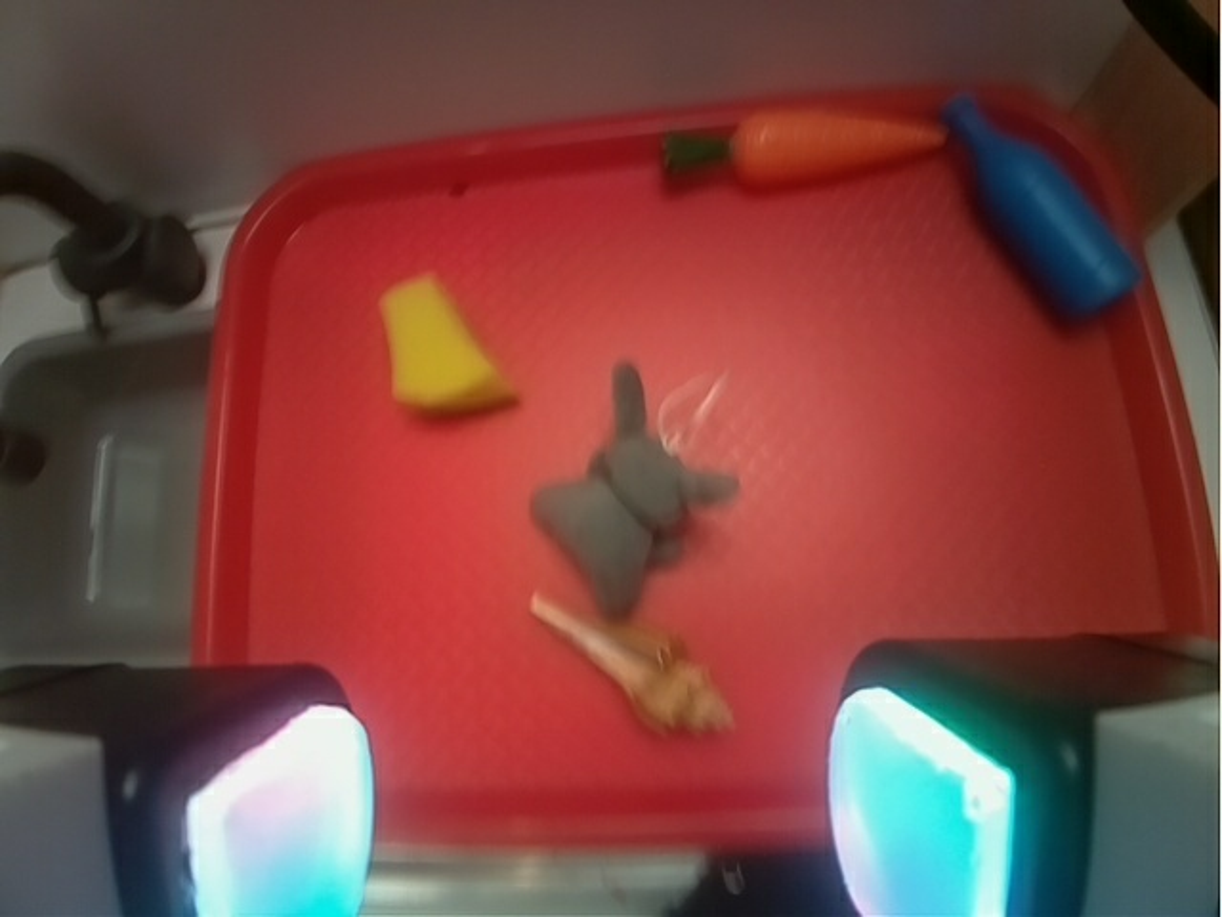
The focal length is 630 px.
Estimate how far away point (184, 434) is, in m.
0.306
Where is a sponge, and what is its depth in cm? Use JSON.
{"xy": [443, 373], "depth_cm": 25.3}
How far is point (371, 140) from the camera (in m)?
0.297
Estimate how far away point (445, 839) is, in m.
0.232
